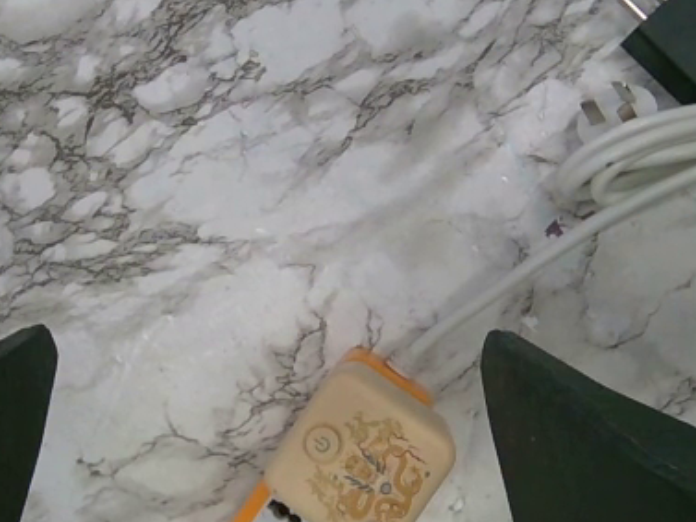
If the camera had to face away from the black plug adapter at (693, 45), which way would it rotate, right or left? left
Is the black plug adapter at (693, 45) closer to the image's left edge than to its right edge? no
